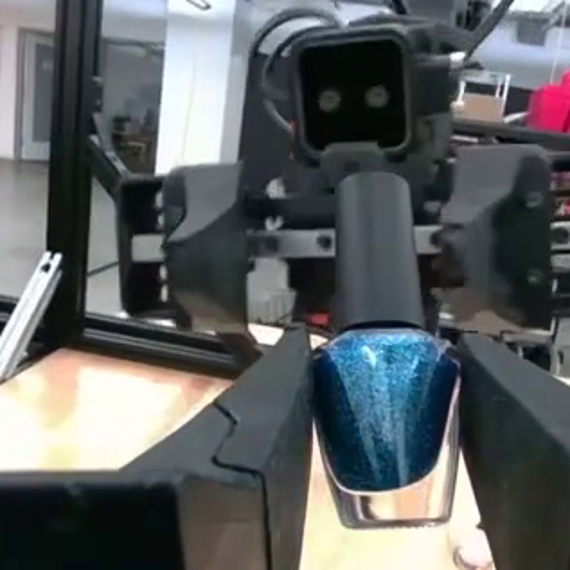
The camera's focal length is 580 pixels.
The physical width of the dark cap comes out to 0.6 inches.
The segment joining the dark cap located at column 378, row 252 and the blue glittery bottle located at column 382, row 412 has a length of 1.1 inches.
